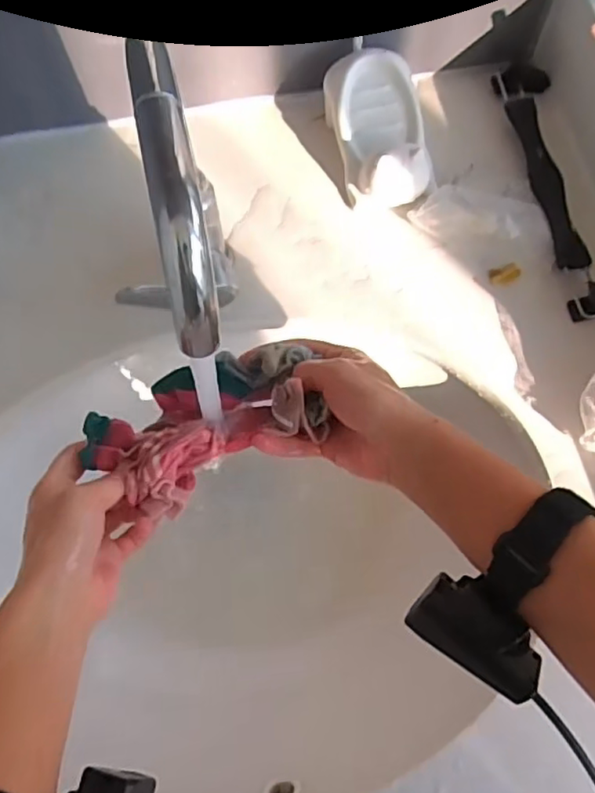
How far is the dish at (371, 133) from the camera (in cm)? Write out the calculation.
Edge pixels: (354, 38), (396, 207)
Real size ≈ 16.0 cm
Size in the image = sqrt((396 - 354)^2 + (207 - 38)^2) = 174 px
Focal length ≈ 610 px
Distance = focal length * real size / size in the image = 610 * 16.0 / 174 = 56.1 cm
